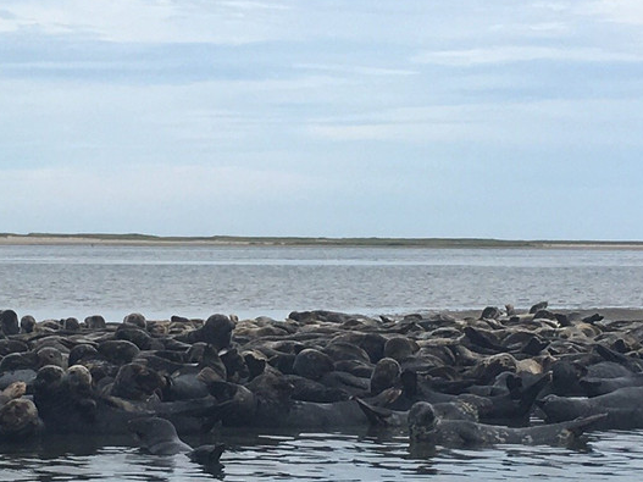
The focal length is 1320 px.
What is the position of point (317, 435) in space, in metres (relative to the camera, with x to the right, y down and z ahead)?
(-0.04, 2.21, 14.97)

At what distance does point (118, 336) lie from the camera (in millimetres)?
19223

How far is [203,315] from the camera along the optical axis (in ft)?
123

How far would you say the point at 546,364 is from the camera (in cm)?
1914

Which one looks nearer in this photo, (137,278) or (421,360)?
(421,360)

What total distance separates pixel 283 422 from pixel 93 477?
4.18m

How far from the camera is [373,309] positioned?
44133mm

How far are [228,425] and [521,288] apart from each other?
4888 cm

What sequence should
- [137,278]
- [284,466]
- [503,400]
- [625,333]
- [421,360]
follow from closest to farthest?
[284,466], [503,400], [421,360], [625,333], [137,278]

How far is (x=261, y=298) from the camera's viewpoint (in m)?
50.9

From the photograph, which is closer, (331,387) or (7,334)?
(331,387)

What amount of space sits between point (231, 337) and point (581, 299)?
34521 mm

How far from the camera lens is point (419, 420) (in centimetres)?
1438

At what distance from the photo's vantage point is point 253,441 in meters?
14.3

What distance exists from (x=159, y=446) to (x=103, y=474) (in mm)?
1362

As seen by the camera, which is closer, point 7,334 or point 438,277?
point 7,334

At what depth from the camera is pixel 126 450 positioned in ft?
43.8

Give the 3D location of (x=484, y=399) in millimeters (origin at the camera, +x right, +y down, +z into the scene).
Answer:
(1944, 1896, 15902)

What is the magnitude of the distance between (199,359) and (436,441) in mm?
4186

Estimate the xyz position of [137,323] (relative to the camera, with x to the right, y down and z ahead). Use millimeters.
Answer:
(-3258, 1462, 23205)

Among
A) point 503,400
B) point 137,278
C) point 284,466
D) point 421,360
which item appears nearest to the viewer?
point 284,466

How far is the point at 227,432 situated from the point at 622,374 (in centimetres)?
651

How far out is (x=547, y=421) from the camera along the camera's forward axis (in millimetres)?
16031
